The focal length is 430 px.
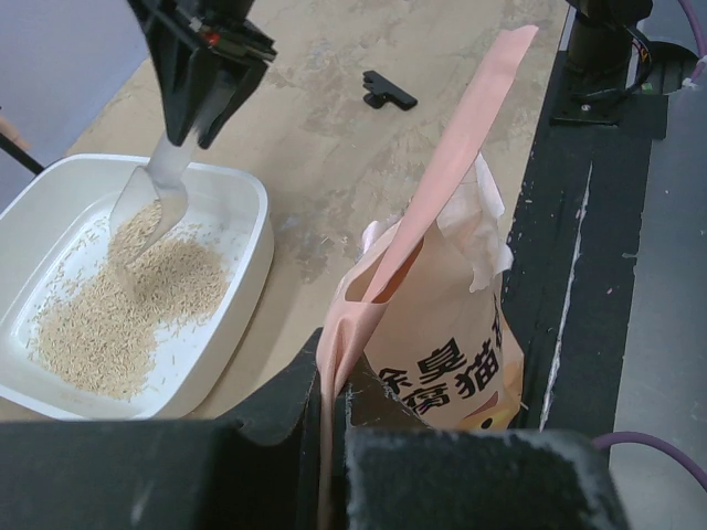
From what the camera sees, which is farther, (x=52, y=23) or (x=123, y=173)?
(x=52, y=23)

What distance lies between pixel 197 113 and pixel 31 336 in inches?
14.83

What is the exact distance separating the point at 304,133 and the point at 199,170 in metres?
0.17

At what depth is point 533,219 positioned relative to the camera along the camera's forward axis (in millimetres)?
426

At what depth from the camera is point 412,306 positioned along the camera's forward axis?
0.513 ft

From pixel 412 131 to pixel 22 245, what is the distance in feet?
1.66

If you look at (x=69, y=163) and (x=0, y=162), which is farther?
(x=0, y=162)

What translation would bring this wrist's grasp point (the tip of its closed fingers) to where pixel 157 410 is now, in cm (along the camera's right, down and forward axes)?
(-15.0, 8.6, 18.4)

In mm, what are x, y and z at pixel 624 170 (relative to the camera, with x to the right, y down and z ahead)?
(263, -98, 424)

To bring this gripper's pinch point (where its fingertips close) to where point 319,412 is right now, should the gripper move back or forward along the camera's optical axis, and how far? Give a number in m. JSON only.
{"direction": "back", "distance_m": 0.063}

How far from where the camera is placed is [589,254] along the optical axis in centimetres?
38.9

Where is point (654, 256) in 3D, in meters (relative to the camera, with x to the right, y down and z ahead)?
(0.257, -0.010, 0.373)

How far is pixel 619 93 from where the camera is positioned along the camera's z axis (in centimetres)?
46.5

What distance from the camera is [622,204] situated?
1.330 ft

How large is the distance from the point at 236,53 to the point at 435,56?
36.4cm

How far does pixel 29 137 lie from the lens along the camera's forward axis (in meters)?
0.68

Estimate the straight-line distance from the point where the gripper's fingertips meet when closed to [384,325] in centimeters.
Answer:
1.9

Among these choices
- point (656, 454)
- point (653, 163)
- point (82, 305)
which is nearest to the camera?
point (656, 454)

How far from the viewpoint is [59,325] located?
502mm

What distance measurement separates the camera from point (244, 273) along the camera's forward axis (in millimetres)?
381

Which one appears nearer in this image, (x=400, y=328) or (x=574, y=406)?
(x=400, y=328)

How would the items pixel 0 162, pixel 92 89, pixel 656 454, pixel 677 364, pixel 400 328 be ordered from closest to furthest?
pixel 400 328, pixel 656 454, pixel 677 364, pixel 0 162, pixel 92 89

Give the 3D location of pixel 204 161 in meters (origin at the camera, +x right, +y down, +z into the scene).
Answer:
(-0.216, -0.148, 0.596)

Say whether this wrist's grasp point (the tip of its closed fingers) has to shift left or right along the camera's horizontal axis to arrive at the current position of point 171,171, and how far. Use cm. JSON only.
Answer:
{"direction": "left", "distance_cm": 15.4}

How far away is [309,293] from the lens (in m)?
0.45

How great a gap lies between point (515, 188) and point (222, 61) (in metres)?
0.31

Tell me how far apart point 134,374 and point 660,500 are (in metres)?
0.47
